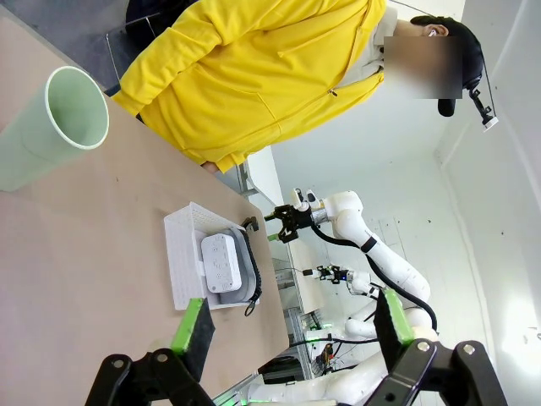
pixel (474, 180) depth from viewpoint ... 9.1 feet
pixel (463, 328) camera distance ... 9.8 feet
closest between pixel (147, 348) and pixel (370, 115) ... Pixel (147, 348)
pixel (283, 331) distance from viewpoint ... 3.7 feet
